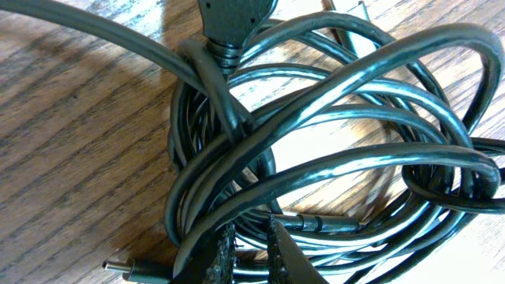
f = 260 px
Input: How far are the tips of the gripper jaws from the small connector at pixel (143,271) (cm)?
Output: 4.0cm
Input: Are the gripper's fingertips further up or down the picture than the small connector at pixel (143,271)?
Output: up
